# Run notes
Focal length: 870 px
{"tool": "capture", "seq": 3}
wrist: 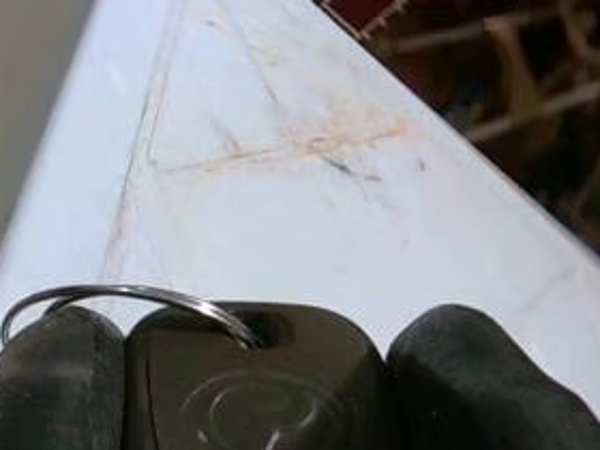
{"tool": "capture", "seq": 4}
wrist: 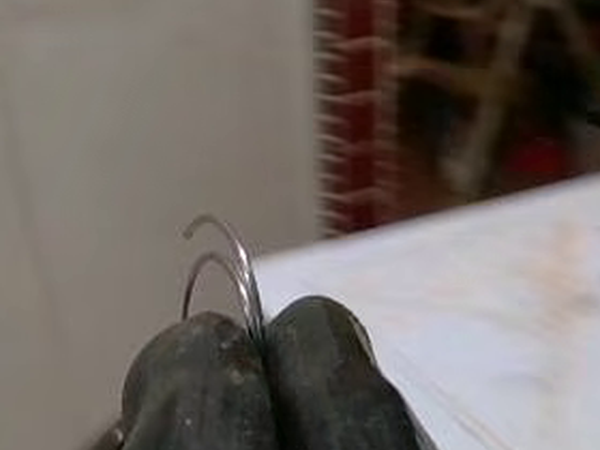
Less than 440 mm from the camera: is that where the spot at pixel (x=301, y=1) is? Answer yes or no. no
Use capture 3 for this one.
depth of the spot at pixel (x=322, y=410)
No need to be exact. approx. 93 mm
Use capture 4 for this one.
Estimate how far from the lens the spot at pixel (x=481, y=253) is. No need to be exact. approx. 451 mm
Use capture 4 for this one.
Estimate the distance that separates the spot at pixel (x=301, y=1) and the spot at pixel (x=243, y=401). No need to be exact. approx. 799 mm
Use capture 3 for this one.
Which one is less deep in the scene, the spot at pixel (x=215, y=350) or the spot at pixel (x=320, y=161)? the spot at pixel (x=215, y=350)
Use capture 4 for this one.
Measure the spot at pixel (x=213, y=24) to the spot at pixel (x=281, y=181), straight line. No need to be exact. approx. 165 mm
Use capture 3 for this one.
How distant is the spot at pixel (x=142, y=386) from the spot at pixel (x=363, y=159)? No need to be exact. approx. 320 mm
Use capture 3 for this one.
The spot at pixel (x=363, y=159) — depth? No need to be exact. approx. 407 mm
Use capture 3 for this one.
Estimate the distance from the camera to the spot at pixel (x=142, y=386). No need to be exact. approx. 93 mm
